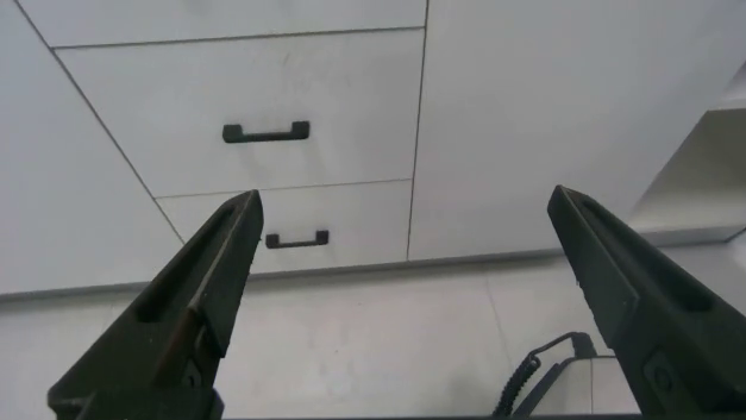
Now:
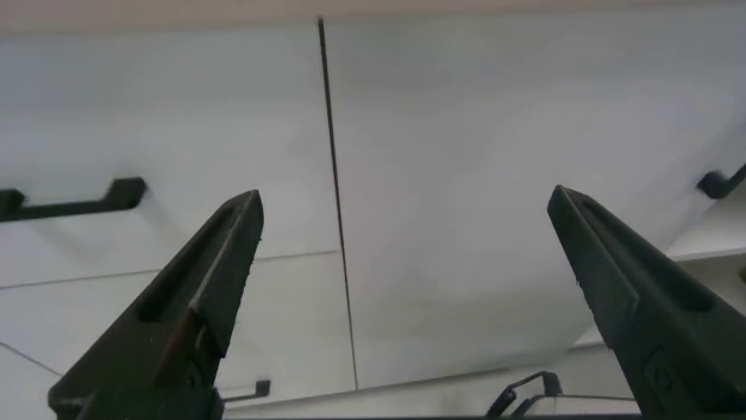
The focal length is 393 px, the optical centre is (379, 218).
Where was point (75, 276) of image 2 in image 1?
[189, 33]
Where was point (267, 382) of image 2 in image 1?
[326, 232]
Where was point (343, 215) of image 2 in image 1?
out of view
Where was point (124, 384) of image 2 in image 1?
on the gripper
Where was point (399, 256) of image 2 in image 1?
[476, 45]
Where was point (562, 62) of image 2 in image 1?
out of view
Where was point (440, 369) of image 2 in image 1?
[488, 243]
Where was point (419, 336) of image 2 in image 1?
[476, 181]
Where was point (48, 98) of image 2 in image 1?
out of view
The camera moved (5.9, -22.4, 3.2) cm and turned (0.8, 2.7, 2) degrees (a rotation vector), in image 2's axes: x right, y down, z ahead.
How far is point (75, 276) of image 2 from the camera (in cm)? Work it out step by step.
In image 1: (189, 33)
Lens distortion: small
Corrected for the turn = (189, 33) rotated by (-0.8, -2.7, -2) degrees = (160, 42)
Shift in y = 42 − 276 = -234 px
Pixels from centre = 42 − 218 = -176 px
Depth = (focal length × move down − pixels from centre × move ahead) ÷ shift = (393 × (-22.4) − (-176) × 3.2) ÷ (-234) = (-8803.2 − (-563.2)) ÷ (-234) = -8240 ÷ (-234) = 35.2 cm
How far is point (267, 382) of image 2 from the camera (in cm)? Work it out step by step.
In image 1: (326, 232)
Lens distortion: small
Corrected for the turn = (326, 232) rotated by (-0.8, -2.7, -2) degrees = (308, 240)
Shift in y = 240 − 382 = -142 px
Pixels from centre = 240 − 218 = 22 px
Depth = (focal length × move down − pixels from centre × move ahead) ÷ shift = (393 × (-22.4) − 22 × 3.2) ÷ (-142) = (-8803.2 − 70.4) ÷ (-142) = -8873.6 ÷ (-142) = 62.5 cm
